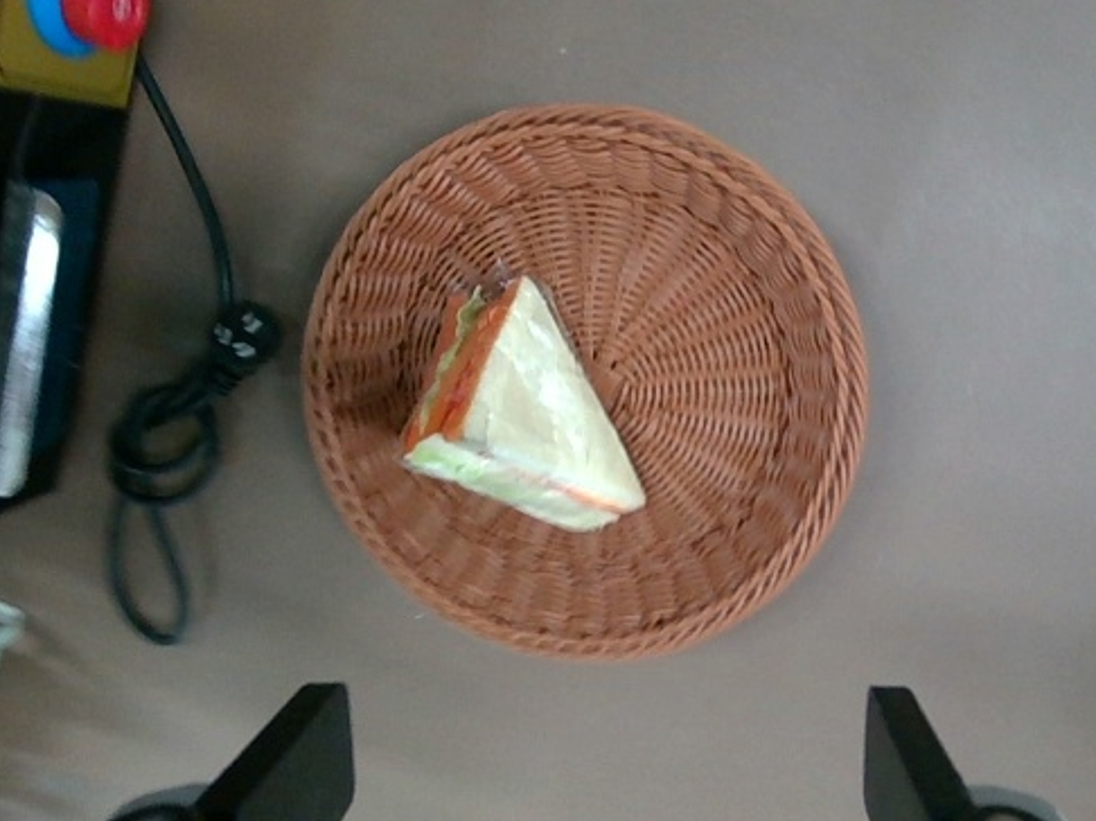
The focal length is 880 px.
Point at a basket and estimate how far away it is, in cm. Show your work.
Pixel: (720, 296)
Endpoints: (305, 383), (867, 383)
Apparent size = 867 - 305 = 562 px
Real size ≈ 29.0 cm
Depth = focal length × real size / apparent size = 880 × 29.0 / 562 = 45.4 cm
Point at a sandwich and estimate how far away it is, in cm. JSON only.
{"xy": [522, 413], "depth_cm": 40.9}
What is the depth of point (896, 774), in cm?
12.3
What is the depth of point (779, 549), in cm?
46.9
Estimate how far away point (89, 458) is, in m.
0.523
